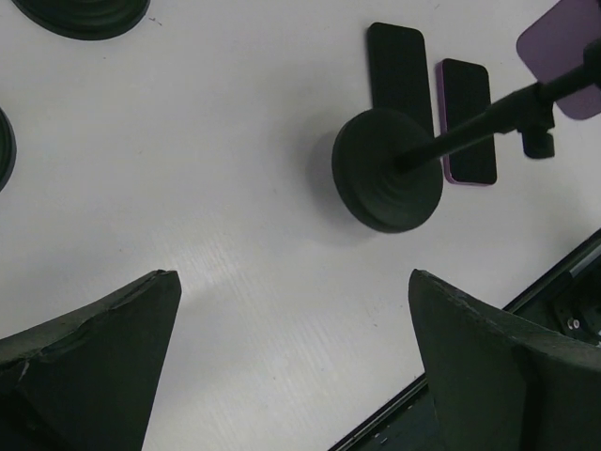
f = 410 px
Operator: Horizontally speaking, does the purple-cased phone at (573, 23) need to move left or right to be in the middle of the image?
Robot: left
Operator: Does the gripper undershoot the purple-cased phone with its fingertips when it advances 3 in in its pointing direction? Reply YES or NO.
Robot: YES
